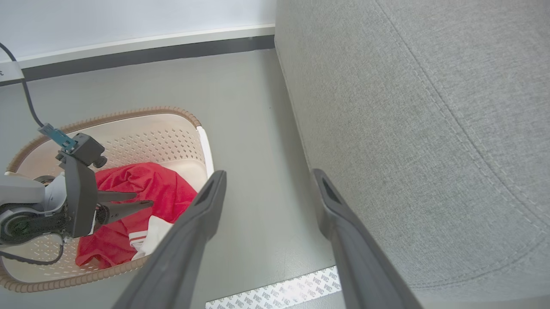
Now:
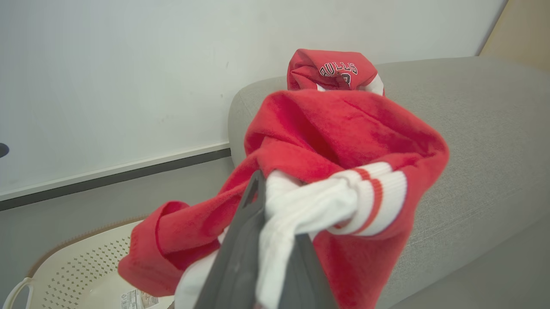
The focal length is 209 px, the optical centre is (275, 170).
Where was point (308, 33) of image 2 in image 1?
out of view
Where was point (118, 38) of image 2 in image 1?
out of view
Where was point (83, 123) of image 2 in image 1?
out of view
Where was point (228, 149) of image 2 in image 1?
[270, 37]
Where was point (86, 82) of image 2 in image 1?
out of view
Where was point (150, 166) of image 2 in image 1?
[167, 55]
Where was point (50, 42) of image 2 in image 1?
out of view
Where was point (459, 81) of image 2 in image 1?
out of view
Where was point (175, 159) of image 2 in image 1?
[198, 48]
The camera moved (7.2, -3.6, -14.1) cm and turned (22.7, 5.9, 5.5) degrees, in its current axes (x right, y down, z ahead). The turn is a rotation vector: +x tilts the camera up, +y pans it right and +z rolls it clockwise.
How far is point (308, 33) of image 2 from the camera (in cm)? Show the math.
Match in image 1: out of view, so can't triangulate
Depth by eye ≈ 67.1 cm
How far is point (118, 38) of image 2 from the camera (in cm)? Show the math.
Match in image 1: out of view, so can't triangulate
Depth by eye ≈ 51.4 cm
